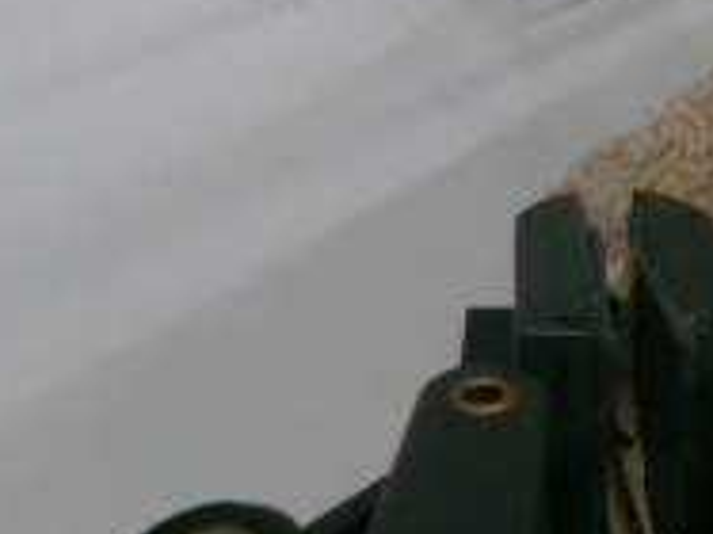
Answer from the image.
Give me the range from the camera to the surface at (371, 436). That's 185 millimetres.
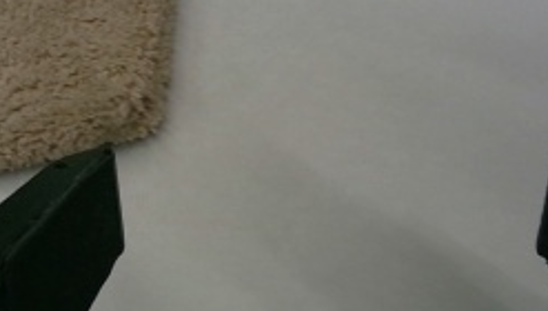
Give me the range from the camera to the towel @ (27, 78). That's 185 millimetres.
